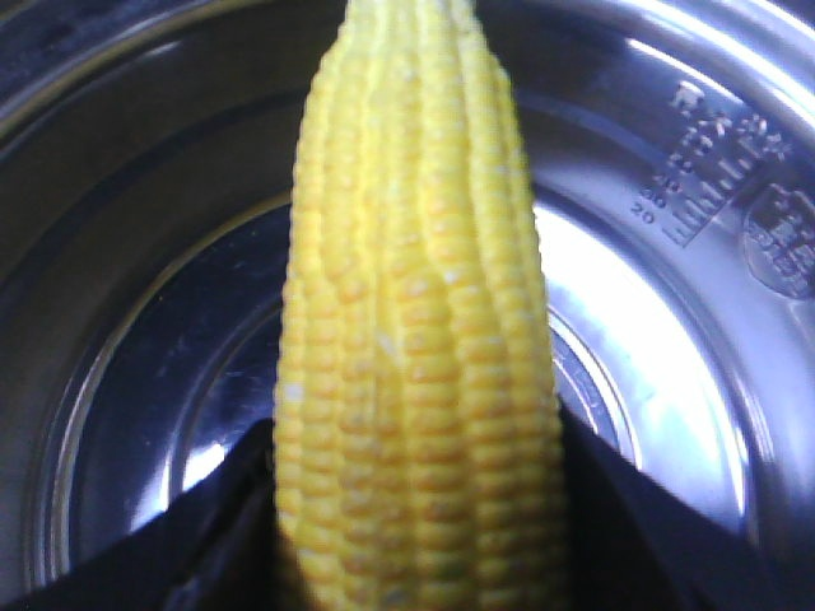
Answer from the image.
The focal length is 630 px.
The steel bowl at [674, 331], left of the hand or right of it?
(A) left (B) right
B
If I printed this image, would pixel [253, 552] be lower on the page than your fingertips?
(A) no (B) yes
B
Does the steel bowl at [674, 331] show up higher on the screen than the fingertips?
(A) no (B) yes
B
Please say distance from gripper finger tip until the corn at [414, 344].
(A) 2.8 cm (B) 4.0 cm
B
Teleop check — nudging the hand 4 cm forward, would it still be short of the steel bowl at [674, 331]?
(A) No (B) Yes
B
